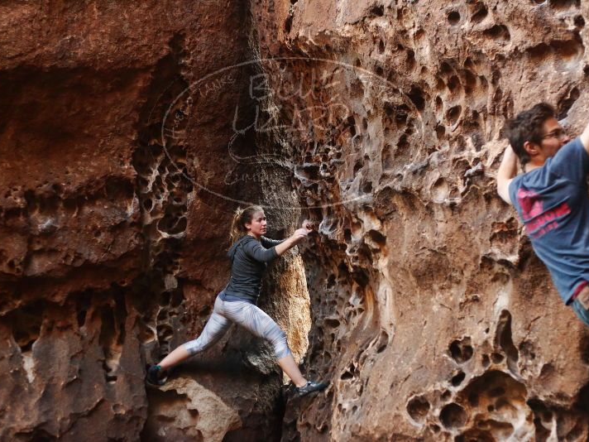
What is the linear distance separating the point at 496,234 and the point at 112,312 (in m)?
2.56

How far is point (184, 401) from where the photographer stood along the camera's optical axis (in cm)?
517

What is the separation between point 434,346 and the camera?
396 centimetres

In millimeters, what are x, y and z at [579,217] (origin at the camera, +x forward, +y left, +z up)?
(2812, -956, 12)

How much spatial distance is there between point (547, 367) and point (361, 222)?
1.51 m

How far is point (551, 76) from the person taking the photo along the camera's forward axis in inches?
135

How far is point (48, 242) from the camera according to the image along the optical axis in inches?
193

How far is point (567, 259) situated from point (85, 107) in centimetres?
312

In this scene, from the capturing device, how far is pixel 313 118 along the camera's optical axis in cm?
518

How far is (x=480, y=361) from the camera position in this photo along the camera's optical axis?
3706 mm

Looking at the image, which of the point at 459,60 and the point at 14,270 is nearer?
the point at 459,60

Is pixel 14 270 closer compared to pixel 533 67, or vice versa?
pixel 533 67

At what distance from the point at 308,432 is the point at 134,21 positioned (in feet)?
8.61

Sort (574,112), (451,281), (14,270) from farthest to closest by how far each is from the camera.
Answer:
(14,270) > (451,281) > (574,112)

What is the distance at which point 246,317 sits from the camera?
16.0 feet

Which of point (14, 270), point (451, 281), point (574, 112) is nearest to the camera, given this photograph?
point (574, 112)

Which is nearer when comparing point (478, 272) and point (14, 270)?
point (478, 272)

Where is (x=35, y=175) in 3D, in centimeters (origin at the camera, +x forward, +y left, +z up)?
(485, 150, 27)

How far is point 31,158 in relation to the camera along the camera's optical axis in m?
4.86

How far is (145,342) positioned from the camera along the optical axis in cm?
521

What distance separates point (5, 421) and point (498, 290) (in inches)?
113

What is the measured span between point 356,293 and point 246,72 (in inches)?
64.7

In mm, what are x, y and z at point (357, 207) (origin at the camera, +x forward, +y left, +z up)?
(4583, -346, 75)
